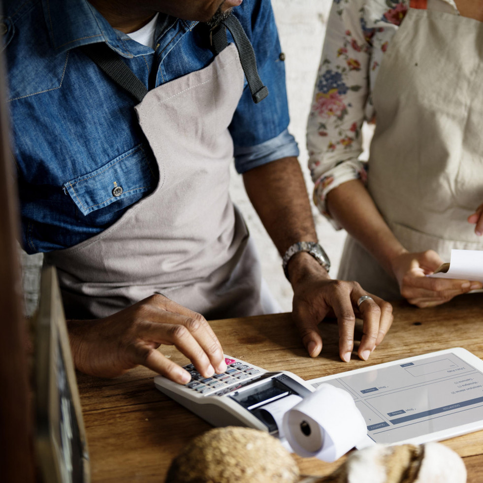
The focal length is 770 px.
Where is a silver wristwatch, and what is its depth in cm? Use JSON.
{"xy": [309, 249], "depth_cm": 130.3}
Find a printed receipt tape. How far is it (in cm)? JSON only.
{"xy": [319, 422], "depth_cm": 83.7}
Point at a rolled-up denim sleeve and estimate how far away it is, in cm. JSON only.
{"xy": [265, 151], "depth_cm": 138.8}
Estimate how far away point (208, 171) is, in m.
1.230
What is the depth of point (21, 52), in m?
1.055
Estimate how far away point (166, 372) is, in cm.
96.1
